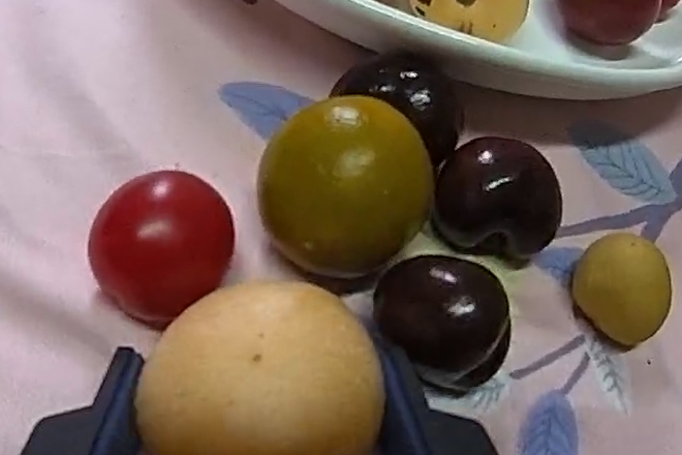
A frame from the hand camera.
Tell me the distance between the red tomato near (162,244) and the green-orange fruit near (347,184).

Around 3.9 cm

Which one's nearer, the pale yellow round fruit near (261,399) or the green-orange fruit near (347,184)?

The pale yellow round fruit

To pick up the green-orange fruit near (347,184), how wide is it across?

Around 4.0 cm

What's the length of the vector from the small yellow fruit near (621,289) to the pale yellow round fruit near (261,399)?

Around 9.3 cm

